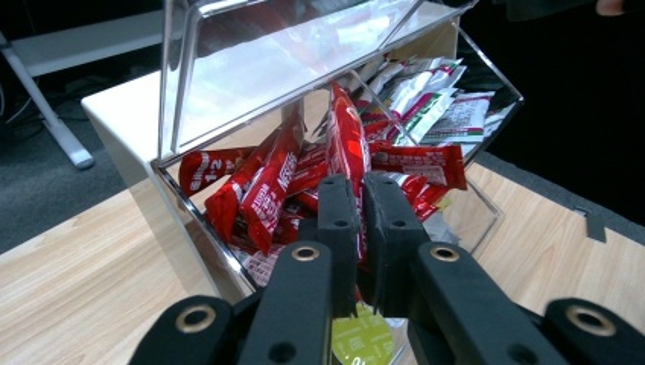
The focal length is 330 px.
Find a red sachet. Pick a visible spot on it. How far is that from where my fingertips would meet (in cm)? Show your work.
Where the fingertips would meet: at (350, 204), depth ≈ 11.4 cm
Red sachet: at (262, 201), depth ≈ 14.0 cm
Forward = object depth − fingertip depth = 14.0 − 11.4 = 2.6 cm
Right of the fingertips ≈ -3.5 cm
Down from the fingertips ≈ 0.0 cm
Total distance = √(forward² + right² + down²) = √(2.6² + (-3.5)² + 0.0²) = 4.4 cm
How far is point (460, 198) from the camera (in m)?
0.35
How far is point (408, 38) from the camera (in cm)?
21.9
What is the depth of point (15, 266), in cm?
35.8
